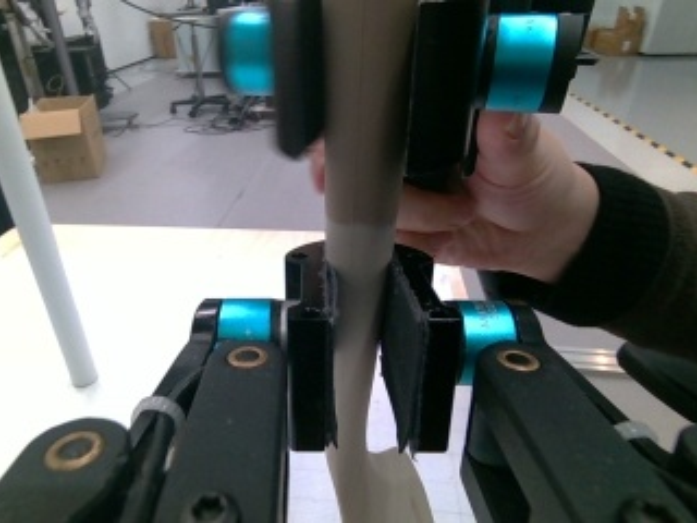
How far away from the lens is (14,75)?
2.901 metres

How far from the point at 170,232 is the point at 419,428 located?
544mm

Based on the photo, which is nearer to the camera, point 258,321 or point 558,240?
point 258,321

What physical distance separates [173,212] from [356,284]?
2.111 m

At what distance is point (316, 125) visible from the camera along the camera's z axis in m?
0.087

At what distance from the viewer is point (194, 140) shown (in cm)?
293.9

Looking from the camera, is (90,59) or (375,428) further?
(90,59)

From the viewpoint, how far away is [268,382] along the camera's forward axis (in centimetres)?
6.5

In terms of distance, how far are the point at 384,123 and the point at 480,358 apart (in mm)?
44

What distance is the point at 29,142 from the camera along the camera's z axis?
2130mm

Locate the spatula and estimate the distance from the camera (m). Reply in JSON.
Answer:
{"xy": [356, 164], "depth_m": 0.092}

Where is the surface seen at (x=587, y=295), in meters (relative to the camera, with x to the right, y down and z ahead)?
(0.120, 0.017, 0.249)

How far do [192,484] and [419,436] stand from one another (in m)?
0.044

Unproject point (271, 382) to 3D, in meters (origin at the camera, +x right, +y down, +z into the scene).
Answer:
(-0.011, 0.017, 0.065)

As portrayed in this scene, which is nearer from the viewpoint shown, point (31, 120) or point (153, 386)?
point (153, 386)

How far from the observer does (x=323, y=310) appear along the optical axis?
3.11 inches

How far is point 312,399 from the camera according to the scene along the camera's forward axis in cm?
8.0

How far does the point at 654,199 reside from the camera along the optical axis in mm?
237
